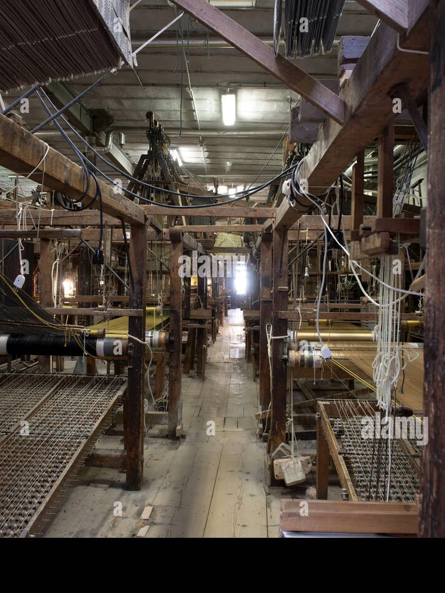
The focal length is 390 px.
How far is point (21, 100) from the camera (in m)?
1.758
